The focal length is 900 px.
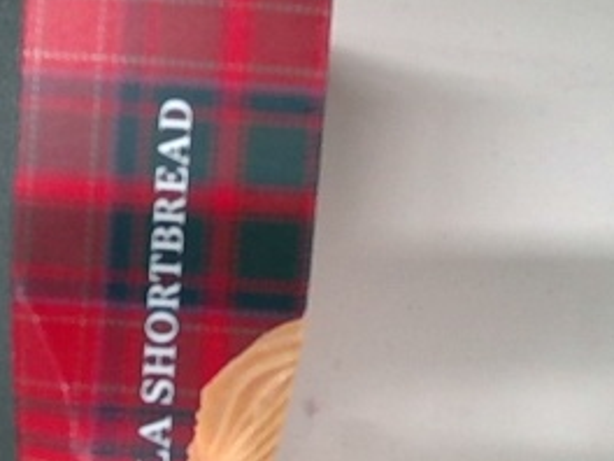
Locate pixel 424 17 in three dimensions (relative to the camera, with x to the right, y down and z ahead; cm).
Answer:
(2.8, -5.1, 21.9)

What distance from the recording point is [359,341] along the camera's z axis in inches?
8.77

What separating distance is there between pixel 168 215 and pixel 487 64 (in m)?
0.128

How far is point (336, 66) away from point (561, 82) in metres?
0.055

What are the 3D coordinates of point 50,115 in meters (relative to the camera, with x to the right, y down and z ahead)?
(-0.033, -0.015, 0.114)

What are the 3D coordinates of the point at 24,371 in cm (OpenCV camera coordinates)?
(-3.7, 1.8, 11.6)

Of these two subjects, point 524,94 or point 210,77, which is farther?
point 524,94

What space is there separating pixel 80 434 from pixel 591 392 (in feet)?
0.502

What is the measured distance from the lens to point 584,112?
0.226 m

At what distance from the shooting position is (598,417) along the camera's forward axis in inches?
9.13

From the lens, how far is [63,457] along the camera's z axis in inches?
4.58

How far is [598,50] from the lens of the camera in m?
0.225

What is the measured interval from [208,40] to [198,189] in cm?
1.9

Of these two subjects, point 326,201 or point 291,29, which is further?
point 326,201

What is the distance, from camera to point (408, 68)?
0.719 feet

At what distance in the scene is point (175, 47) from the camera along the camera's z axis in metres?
0.115

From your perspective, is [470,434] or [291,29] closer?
[291,29]

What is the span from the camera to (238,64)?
11.6 centimetres

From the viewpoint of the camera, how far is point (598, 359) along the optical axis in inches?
9.09

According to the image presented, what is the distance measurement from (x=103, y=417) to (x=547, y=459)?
0.483ft

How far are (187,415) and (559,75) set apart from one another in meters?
0.145
